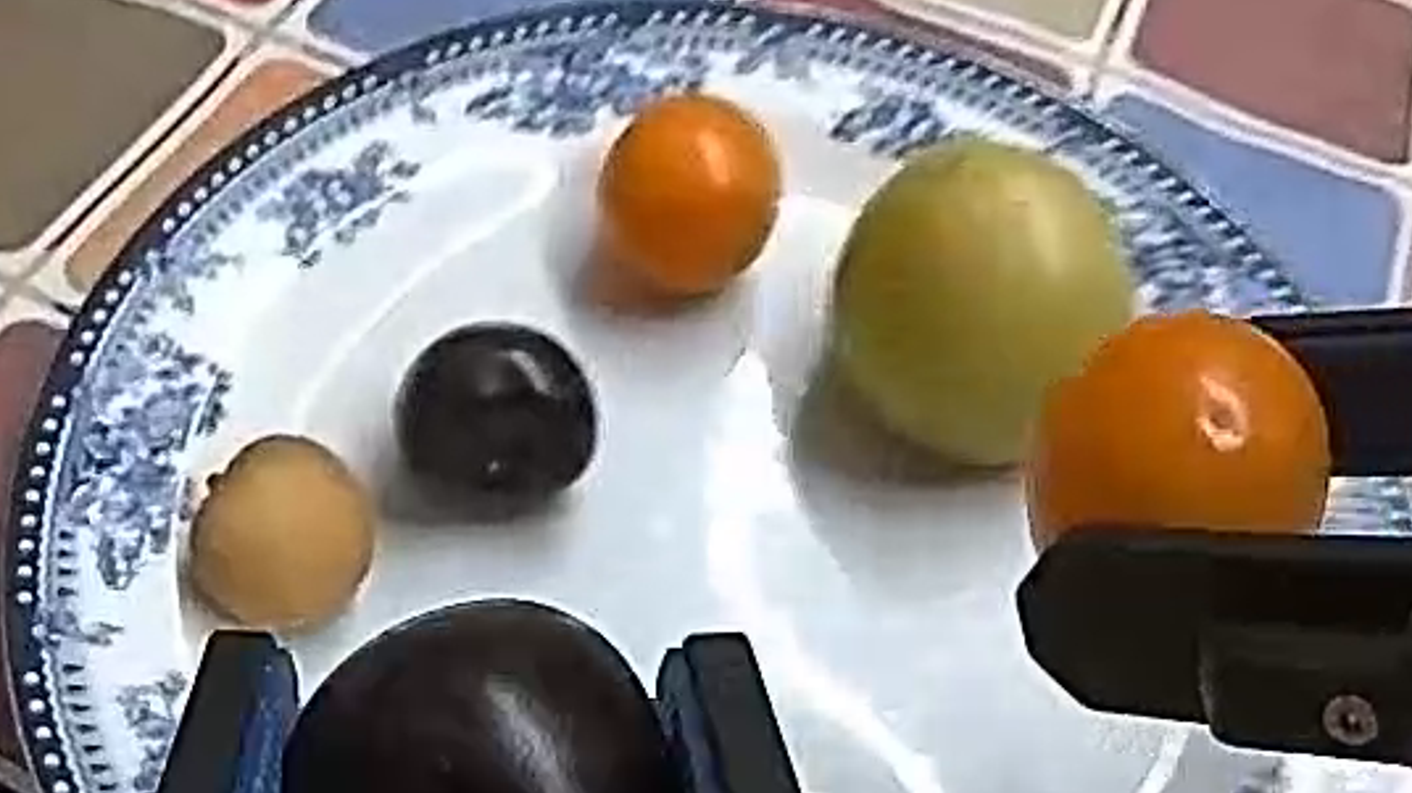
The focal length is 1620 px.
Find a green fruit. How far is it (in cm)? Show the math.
Position in the image: (983, 280)
Edge pixels: (876, 414), (1071, 168)
Apparent span = √((1071 - 876)² + (414 - 168)²) = 314 px
Physical span ≈ 4.8 cm
Distance = focal length · physical span / apparent span = 1620 · 4.8 / 314 = 24.8 cm
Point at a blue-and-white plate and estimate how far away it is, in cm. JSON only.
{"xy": [428, 198], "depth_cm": 27.7}
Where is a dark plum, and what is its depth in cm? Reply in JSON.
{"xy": [486, 781], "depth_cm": 10.2}
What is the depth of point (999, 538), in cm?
23.8
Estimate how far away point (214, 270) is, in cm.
26.2
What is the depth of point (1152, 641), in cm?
13.2
